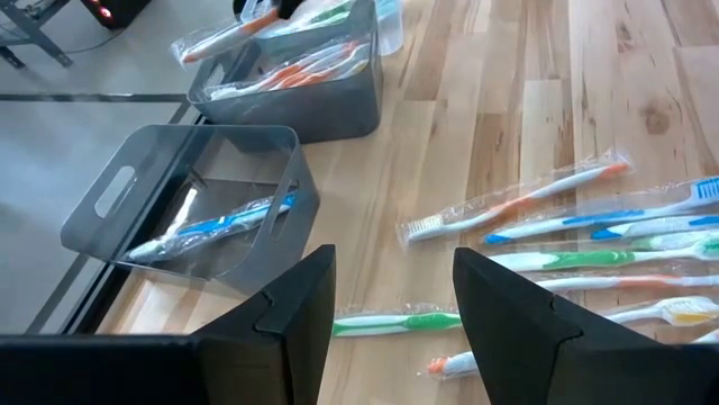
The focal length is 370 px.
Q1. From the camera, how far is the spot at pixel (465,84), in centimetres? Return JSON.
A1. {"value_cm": 40.1}

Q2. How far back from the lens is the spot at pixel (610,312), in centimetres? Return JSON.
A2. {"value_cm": 24.3}

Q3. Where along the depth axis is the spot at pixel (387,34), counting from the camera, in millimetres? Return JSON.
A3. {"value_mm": 469}

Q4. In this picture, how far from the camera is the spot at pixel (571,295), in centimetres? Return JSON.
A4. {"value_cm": 25.6}

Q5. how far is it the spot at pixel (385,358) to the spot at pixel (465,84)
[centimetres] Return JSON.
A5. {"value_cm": 29.6}

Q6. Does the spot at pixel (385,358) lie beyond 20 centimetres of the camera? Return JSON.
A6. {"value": true}

